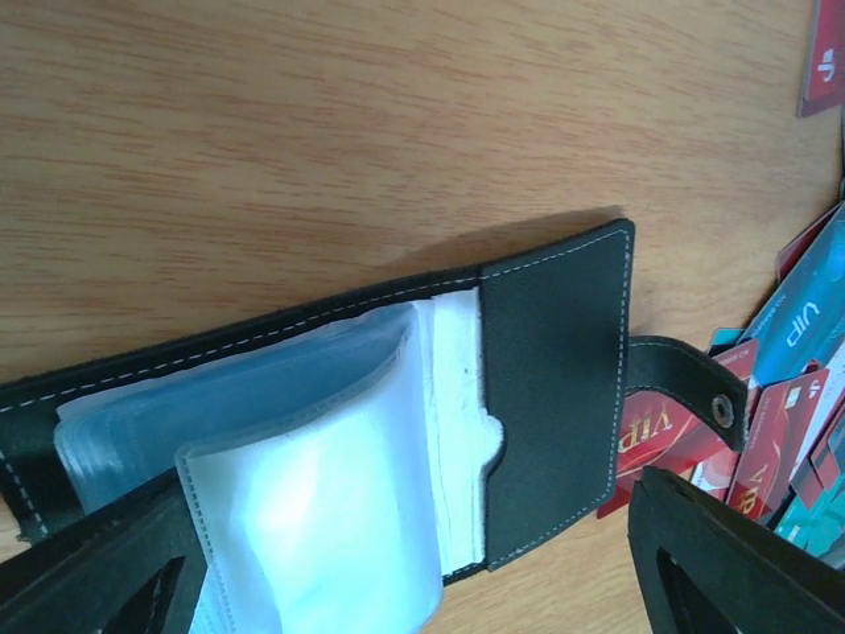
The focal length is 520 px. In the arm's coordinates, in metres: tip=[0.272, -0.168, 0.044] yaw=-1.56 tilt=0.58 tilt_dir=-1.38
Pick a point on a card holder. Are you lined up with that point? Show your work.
Card holder: at (559, 359)
Going straight down, the gripper lands at: (372, 442)
Gap right in the image ≈ 0.063 m
Gap up in the image ≈ 0.002 m
Image right, in the arm's axes = (cos(yaw), sin(yaw)) = (cos(-1.56), sin(-1.56)) = (0.011, -1.000)
Image up, in the arm's axes = (-sin(yaw), cos(yaw)) = (1.000, 0.011)
Move = gap right × image right + gap up × image up = 0.063 × (0.011, -1.000) + 0.002 × (1.000, 0.011) = (0.003, -0.063) m
Target = tip + move = (0.272, -0.168) + (0.003, -0.063) = (0.275, -0.231) m
Length of the move = √(0.003² + (-0.063)²) = 0.063 m
Lined up (within 0.02 m)? 0.063 ≥ 0.02, so no
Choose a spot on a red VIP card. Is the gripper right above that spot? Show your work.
Red VIP card: at (787, 403)
Going straight down, the gripper lands at: (372, 442)
Gap right in the image ≈ 0.215 m
Gap up in the image ≈ -0.056 m, after correcting for the viewing angle (in raw pixels, the point is above the landing spot)
Image right, in the arm's axes = (cos(yaw), sin(yaw)) = (cos(-1.56), sin(-1.56)) = (0.011, -1.000)
Image up, in the arm's axes = (-sin(yaw), cos(yaw)) = (1.000, 0.011)
Move = gap right × image right + gap up × image up = 0.215 × (0.011, -1.000) + (-0.056) × (1.000, 0.011) = (-0.054, -0.216) m
Target = tip + move = (0.272, -0.168) + (-0.054, -0.216) = (0.218, -0.384) m
Length of the move = √((-0.054)² + (-0.216)²) = 0.223 m
Lined up (within 0.02 m)? 0.223 ≥ 0.02, so no
